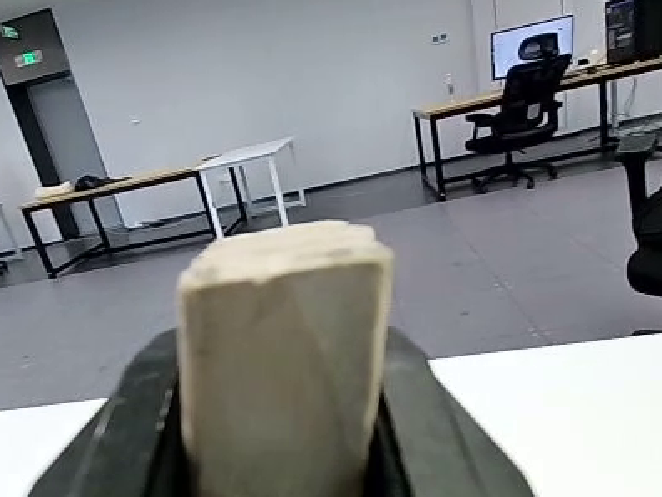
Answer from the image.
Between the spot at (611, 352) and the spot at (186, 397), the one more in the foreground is the spot at (186, 397).
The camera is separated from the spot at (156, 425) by 5.9 cm.
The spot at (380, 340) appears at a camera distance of 6.2 cm.
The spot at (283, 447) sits 6.1 cm from the camera.
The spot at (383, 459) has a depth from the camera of 6.0 cm.
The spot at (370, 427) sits 6.3 cm from the camera.
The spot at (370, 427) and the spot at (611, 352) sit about 41.0 cm from each other.
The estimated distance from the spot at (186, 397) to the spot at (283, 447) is 1.3 cm.
